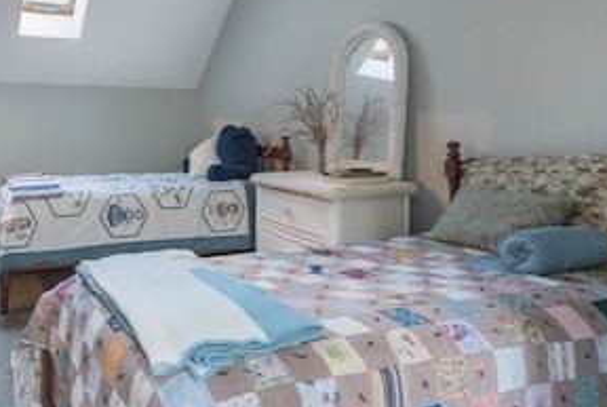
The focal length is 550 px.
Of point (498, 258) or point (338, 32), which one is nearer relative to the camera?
point (498, 258)

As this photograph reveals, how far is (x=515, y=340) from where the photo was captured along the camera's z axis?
1679mm

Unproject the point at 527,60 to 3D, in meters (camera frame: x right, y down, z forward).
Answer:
(0.95, -0.66, 2.70)

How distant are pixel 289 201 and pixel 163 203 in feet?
2.98

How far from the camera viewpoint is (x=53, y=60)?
14.3ft

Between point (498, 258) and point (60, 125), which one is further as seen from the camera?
point (60, 125)

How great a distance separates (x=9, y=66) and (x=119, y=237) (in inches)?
83.3

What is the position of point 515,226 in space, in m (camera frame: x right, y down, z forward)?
(0.75, 0.06, 2.37)

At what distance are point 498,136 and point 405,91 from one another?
0.55 meters

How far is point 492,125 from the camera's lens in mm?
2876

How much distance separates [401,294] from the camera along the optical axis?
70.3 inches

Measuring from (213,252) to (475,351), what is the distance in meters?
2.48

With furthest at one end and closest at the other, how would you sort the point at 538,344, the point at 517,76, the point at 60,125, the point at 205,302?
the point at 60,125 → the point at 517,76 → the point at 538,344 → the point at 205,302

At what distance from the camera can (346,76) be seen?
11.5ft

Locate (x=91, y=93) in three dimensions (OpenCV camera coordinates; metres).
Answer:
(-2.00, -1.03, 4.82)

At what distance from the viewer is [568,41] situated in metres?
2.57

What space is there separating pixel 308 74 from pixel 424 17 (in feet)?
3.24

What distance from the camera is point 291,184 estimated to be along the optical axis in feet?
10.1

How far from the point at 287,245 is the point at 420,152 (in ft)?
2.89

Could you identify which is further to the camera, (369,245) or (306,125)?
(306,125)

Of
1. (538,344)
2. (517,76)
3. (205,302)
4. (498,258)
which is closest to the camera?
(205,302)

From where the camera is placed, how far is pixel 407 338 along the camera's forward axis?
4.93 feet

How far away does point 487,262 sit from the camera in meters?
2.28
